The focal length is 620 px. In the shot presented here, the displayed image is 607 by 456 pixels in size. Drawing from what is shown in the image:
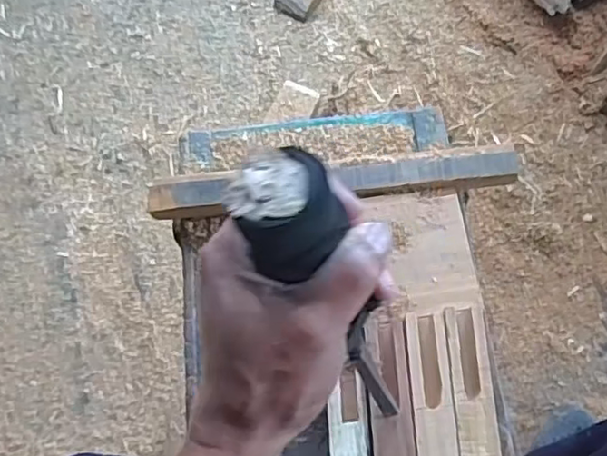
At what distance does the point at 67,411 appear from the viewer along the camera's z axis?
104.7cm

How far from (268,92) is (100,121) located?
1.008 feet

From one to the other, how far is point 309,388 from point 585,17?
1.078 meters

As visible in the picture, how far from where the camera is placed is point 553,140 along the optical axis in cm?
107.7

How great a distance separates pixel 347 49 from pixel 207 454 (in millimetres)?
1020

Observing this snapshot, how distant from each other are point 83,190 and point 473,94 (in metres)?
0.721

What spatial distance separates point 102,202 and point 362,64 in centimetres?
52.8

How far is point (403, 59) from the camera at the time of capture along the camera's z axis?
1.159 metres

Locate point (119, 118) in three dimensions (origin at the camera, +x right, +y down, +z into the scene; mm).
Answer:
(-329, -204, 1196)

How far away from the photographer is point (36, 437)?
104.5 cm

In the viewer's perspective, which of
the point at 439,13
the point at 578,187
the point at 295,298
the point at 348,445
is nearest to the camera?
the point at 295,298

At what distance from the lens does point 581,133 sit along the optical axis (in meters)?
1.076

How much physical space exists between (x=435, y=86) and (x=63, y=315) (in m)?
0.748

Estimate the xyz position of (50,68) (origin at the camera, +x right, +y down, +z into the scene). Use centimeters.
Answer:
(-46.8, -30.4, 124.5)

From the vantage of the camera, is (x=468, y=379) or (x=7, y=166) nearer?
(x=468, y=379)

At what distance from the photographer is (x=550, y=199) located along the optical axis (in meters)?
1.046

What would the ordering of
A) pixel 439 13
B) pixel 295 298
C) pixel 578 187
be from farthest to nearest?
1. pixel 439 13
2. pixel 578 187
3. pixel 295 298

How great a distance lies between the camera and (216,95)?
3.881 ft

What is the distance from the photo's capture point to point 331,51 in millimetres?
1182

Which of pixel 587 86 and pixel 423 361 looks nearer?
pixel 423 361

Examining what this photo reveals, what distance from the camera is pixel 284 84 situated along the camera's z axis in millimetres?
1157

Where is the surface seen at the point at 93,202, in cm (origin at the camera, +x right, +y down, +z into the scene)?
(-35.7, -4.9, 115.9)

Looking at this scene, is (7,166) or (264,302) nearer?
(264,302)
